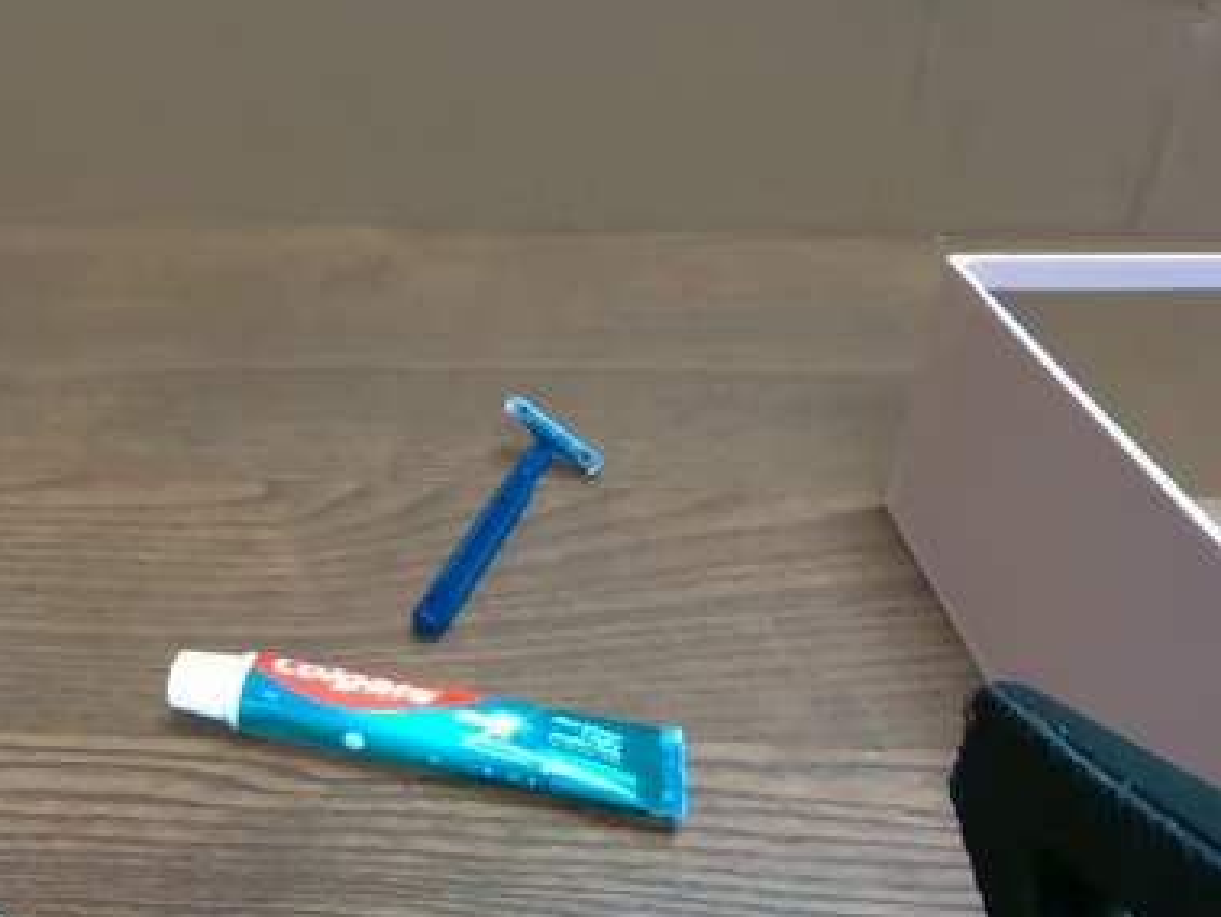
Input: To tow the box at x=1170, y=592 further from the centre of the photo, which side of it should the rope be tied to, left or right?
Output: right
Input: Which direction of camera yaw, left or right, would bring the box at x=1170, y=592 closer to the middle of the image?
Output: right
